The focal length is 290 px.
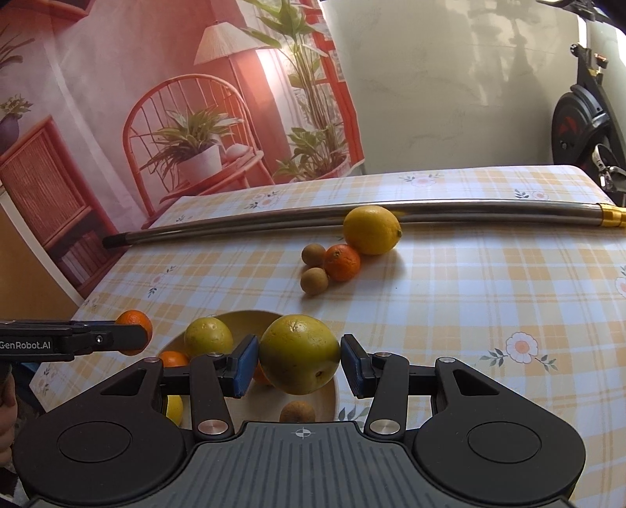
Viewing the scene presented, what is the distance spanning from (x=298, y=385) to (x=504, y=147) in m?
1.520

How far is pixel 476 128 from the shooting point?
1.071 meters

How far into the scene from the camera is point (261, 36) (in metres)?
0.726

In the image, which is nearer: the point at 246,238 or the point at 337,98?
the point at 246,238

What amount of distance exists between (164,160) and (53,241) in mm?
393

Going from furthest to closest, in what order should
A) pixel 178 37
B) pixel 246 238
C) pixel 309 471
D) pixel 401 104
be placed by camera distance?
pixel 401 104 > pixel 178 37 > pixel 246 238 > pixel 309 471

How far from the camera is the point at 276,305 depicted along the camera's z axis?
311 mm

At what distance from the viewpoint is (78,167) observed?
21.91 inches

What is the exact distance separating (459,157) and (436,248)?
1.231 m

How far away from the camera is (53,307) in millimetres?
898

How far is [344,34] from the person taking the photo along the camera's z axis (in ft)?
3.075

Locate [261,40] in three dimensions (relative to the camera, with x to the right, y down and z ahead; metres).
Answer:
(-0.128, -0.775, 0.734)

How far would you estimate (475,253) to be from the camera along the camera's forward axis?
0.890ft

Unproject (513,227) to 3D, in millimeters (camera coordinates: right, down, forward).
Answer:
(253, -55, 276)

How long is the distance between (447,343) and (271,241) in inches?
10.57

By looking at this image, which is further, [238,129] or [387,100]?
[387,100]

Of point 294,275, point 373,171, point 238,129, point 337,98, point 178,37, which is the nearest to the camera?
point 294,275

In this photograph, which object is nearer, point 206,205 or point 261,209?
point 261,209

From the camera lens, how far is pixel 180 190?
790 mm

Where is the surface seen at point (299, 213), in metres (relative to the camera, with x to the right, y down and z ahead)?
(-0.002, -0.081, 0.389)

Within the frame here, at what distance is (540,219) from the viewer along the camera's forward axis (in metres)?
0.256

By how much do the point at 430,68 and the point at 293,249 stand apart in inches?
47.42

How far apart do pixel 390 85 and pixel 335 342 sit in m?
1.346
